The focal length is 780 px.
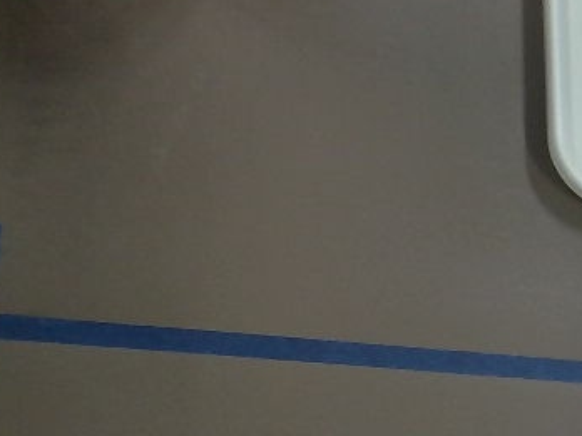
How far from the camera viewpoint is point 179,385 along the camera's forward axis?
13.01 inches

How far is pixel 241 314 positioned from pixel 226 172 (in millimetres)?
67

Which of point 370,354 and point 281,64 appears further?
point 281,64

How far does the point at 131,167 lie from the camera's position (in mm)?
359

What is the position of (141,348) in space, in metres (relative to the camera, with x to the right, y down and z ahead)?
(-0.064, 0.056, 0.336)

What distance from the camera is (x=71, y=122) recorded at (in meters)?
0.366

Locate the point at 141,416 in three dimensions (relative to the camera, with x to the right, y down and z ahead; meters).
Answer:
(-0.062, 0.083, 0.325)

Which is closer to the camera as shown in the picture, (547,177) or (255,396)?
(255,396)

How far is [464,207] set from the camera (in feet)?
1.176

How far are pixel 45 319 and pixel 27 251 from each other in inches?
1.26

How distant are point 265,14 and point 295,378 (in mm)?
179

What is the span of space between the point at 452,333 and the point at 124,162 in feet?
0.545

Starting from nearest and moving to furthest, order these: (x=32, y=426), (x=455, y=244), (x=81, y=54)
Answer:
1. (x=32, y=426)
2. (x=455, y=244)
3. (x=81, y=54)

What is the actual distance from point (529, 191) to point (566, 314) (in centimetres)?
6.1

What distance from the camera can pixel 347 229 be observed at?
0.352 metres

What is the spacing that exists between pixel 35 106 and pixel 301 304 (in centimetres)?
15.2

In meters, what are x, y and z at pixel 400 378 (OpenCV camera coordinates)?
(0.048, 0.070, 0.335)

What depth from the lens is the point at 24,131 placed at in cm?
36.5

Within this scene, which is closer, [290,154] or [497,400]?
[497,400]

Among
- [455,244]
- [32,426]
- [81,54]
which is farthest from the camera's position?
[81,54]

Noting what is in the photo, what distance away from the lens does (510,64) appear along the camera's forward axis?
0.388m

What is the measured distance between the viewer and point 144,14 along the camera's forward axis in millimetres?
388

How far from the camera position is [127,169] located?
0.359 metres
